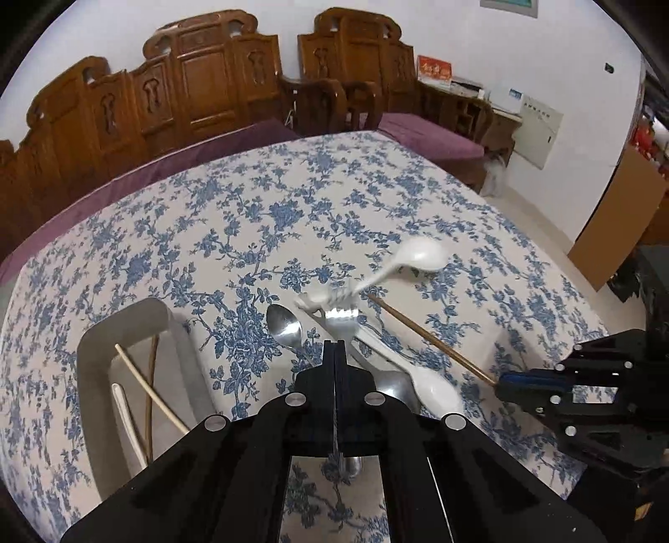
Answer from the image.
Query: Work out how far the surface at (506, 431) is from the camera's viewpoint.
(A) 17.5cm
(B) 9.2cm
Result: (A) 17.5cm
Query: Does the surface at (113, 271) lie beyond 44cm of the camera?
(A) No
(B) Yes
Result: (A) No
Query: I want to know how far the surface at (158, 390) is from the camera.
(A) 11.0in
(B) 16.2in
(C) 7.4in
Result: (C) 7.4in
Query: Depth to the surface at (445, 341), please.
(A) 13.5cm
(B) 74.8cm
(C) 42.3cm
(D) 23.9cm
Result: (D) 23.9cm
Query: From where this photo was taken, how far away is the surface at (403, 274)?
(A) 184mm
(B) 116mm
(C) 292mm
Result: (C) 292mm
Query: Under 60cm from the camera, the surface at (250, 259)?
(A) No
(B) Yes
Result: (B) Yes
